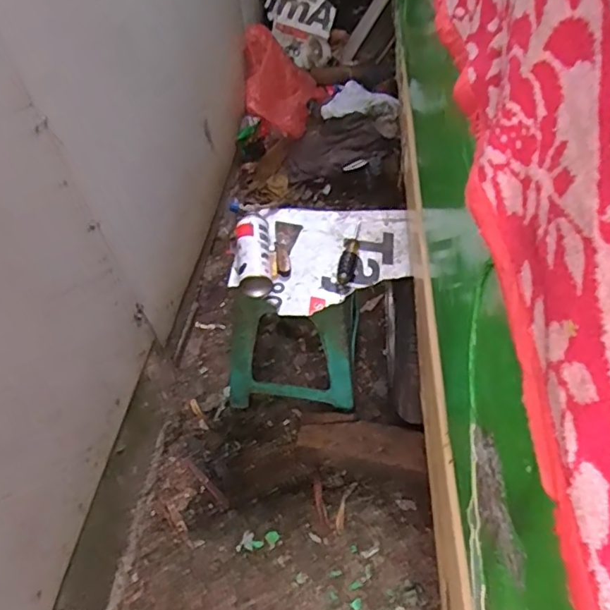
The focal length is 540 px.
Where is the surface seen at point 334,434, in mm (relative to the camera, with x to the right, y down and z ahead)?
(70, 306, 1268)

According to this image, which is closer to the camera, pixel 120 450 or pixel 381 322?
pixel 120 450

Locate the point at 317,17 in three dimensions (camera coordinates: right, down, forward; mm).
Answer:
(49, -1110, 2087)

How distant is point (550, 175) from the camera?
350 millimetres

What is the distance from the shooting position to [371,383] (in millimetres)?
1460

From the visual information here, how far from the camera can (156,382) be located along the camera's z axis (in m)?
1.331

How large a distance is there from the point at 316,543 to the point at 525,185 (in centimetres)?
103.9

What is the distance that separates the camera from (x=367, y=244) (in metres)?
1.093

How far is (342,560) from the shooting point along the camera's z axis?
118.3cm

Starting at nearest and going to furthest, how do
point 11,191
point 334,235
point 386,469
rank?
point 11,191 → point 334,235 → point 386,469

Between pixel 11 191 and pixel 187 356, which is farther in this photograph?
pixel 187 356

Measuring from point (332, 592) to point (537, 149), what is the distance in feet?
3.487

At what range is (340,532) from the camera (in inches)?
47.92

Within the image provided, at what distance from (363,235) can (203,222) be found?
1.999 feet

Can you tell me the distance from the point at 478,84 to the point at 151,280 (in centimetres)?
91.4

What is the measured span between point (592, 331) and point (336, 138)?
1.678 metres

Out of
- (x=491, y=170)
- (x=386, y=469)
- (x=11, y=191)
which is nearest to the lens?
(x=491, y=170)

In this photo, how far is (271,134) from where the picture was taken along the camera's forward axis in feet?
6.211

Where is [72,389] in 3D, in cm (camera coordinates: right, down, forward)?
(-42.2, 15.4, 98.1)

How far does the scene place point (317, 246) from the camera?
1.115 meters

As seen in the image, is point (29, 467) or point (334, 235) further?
point (334, 235)

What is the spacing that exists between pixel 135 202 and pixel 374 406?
771 millimetres

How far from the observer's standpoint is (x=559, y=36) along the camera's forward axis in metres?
0.347
